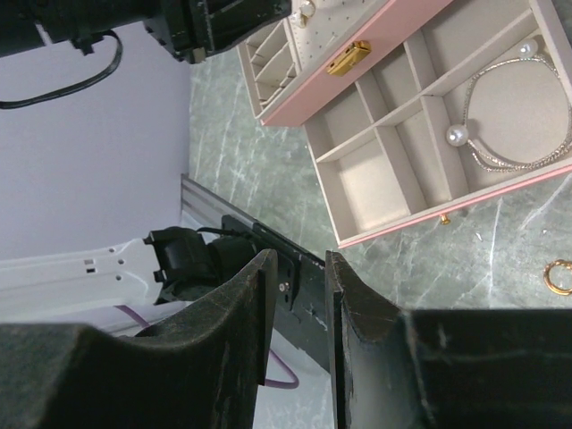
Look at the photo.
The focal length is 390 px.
Increasing the gripper's distance from the pink jewelry box at pixel <375, 115> requires a lateral move to the left.
Given the location of the pearl at pixel <457, 134>, the move that brings the pink jewelry box at pixel <375, 115> there in camera terms is 5 cm right, 2 cm down and 5 cm back.
